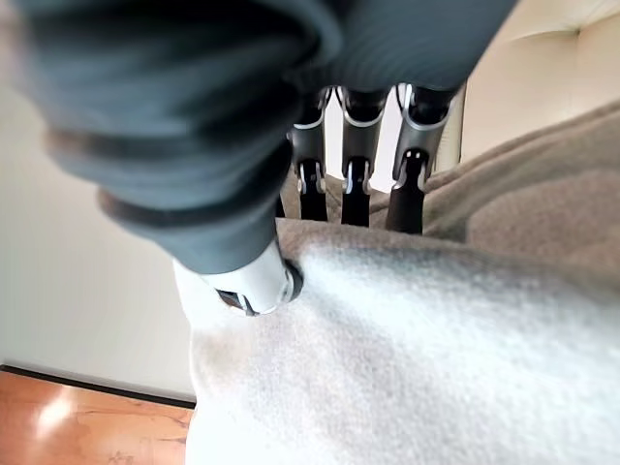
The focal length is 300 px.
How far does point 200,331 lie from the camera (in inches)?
5.76

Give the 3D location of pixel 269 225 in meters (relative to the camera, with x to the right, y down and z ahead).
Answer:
(-0.006, -0.005, 0.075)

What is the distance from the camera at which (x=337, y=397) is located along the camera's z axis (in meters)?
0.11

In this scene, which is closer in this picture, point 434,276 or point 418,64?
point 418,64

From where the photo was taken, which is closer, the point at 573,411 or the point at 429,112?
the point at 573,411

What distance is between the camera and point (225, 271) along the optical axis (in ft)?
0.25

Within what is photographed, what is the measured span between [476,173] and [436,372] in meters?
0.07

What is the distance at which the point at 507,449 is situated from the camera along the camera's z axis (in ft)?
0.26

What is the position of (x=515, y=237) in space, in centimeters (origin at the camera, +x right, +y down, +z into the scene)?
(7.0, -0.3, 9.8)

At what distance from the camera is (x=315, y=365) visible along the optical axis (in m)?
0.11

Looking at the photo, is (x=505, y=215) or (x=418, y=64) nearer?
(x=418, y=64)

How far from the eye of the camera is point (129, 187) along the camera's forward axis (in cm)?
5.3

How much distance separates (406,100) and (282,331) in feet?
0.30

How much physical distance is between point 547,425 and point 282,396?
82mm

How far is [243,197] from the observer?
6.0 cm

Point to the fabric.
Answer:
(437,358)

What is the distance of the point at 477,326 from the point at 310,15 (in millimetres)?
82

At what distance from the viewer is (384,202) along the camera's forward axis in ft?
0.48
